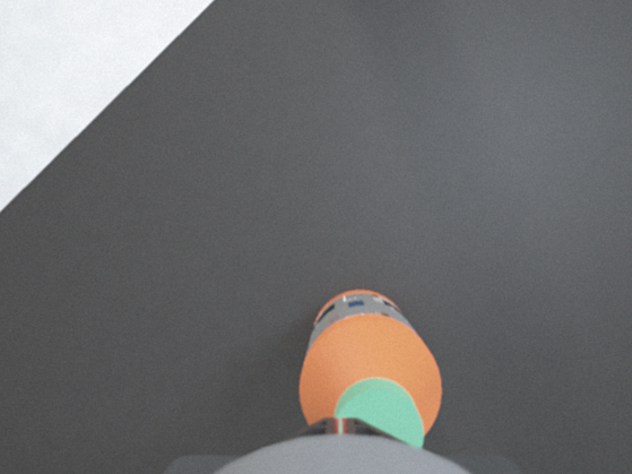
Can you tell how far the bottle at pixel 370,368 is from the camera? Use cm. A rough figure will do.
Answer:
Around 18cm.
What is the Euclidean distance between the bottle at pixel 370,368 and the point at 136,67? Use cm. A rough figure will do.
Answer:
Around 94cm.
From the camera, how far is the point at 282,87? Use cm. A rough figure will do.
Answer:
Around 30cm.
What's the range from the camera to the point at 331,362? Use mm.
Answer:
Around 191mm.
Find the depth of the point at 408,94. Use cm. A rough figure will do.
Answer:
Around 30cm.
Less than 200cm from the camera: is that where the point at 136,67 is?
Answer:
Yes.
